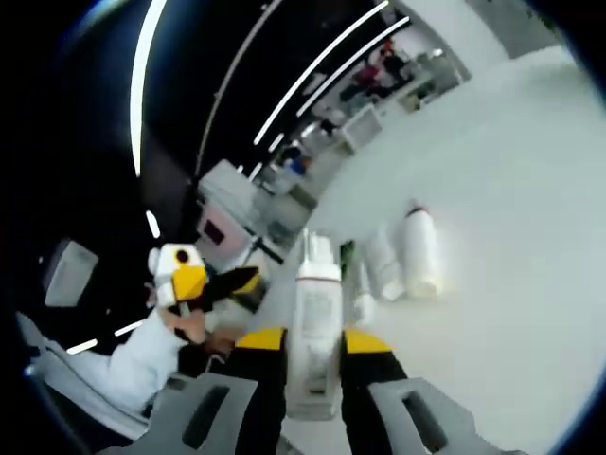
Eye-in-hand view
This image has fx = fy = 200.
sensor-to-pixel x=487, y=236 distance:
17.8cm
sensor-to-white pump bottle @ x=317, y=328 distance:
9.8cm
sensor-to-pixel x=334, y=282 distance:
11.6cm
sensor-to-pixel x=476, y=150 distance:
27.1cm
